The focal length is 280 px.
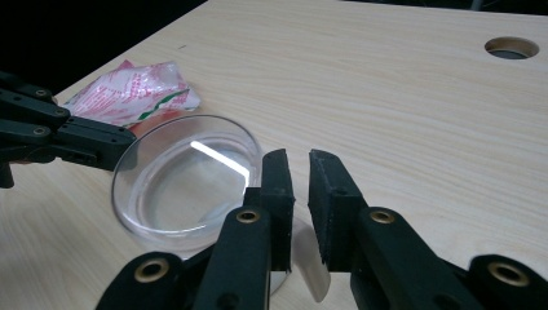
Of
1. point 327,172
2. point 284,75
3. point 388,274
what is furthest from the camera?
point 284,75

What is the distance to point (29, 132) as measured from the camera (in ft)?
0.52

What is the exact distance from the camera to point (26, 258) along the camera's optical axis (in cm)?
25.3

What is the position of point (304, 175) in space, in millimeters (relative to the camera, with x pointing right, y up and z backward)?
(28, -18, -255)

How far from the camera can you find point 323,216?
7.9 centimetres

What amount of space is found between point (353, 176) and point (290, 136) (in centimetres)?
8.0

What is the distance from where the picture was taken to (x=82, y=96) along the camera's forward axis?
35.0 cm

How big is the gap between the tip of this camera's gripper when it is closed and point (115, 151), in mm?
121

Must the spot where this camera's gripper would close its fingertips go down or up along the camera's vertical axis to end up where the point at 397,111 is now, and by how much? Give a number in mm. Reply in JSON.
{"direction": "up", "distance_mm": 50}

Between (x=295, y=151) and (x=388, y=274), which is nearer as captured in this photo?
(x=388, y=274)

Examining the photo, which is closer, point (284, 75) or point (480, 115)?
point (480, 115)

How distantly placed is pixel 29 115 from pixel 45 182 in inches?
7.79

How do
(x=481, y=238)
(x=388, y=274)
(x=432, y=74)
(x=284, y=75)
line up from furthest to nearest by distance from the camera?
(x=284, y=75) > (x=432, y=74) > (x=481, y=238) > (x=388, y=274)

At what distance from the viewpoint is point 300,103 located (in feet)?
1.05

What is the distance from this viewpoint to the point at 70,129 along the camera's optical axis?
0.17 m

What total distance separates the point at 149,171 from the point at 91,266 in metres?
0.15

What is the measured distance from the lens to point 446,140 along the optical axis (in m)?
0.25

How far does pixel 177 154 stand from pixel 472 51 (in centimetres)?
35.8

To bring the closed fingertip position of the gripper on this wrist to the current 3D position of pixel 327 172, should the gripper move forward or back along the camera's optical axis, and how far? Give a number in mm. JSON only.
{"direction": "back", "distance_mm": 26}

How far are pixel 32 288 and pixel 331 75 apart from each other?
36.1cm

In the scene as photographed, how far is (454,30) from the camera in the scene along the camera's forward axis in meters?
0.36

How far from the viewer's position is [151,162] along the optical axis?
15.1 centimetres

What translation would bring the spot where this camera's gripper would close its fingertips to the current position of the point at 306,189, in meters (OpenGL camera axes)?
(0.020, -0.024, -0.132)

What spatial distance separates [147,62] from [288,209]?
0.47 metres

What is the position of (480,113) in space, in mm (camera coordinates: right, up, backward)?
(196, 40, -265)

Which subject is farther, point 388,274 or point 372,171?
point 372,171

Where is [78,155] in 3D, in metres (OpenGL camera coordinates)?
(-0.121, -0.001, -0.172)
